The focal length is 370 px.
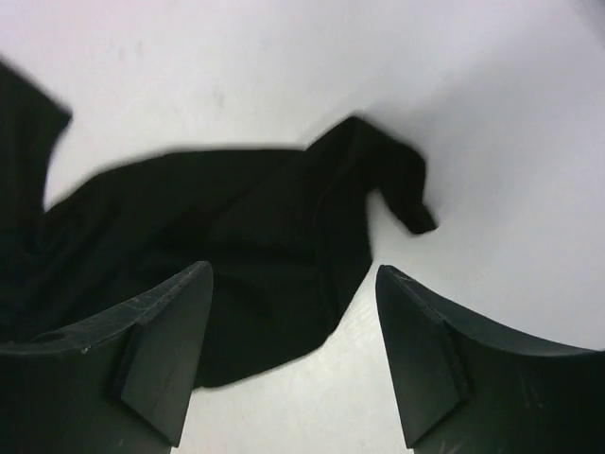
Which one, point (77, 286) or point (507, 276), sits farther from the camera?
point (77, 286)

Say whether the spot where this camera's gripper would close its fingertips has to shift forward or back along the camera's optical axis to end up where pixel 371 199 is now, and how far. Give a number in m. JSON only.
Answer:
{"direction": "forward", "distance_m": 0.143}

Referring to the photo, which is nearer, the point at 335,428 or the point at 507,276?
the point at 507,276

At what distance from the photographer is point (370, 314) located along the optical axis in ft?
1.009

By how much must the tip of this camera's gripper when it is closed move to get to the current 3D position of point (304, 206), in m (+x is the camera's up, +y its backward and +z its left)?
(0.034, -0.149, -0.006)

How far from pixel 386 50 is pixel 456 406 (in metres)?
0.261

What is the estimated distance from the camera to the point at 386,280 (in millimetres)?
132

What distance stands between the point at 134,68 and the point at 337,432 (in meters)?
0.359

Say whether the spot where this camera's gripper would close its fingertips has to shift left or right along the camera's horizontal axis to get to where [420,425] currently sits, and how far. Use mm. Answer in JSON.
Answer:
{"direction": "right", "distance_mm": 34}

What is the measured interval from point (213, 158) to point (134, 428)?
9.84 inches

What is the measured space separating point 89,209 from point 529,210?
1.148ft

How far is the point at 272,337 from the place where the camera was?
12.62 inches

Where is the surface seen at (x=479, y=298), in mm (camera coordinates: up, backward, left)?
(-57, -291, -141)

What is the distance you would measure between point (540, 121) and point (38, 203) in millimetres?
420

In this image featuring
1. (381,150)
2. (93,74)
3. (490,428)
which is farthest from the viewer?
(93,74)

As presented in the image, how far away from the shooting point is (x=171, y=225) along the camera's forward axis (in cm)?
30.5

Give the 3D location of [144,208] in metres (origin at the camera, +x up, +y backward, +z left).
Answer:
(0.014, -0.304, 0.128)

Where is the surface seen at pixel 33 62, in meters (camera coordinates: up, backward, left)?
(0.141, -0.319, 0.231)

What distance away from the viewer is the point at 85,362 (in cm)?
6.0

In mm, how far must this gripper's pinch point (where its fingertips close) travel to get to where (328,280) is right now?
160

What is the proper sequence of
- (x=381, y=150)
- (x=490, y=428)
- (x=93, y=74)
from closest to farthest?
1. (x=490, y=428)
2. (x=381, y=150)
3. (x=93, y=74)

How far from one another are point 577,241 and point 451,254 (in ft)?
0.294

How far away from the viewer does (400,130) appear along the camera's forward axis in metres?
0.280

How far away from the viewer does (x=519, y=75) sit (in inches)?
10.30

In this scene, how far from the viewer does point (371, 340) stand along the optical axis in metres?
0.311

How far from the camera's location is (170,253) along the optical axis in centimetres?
31.8
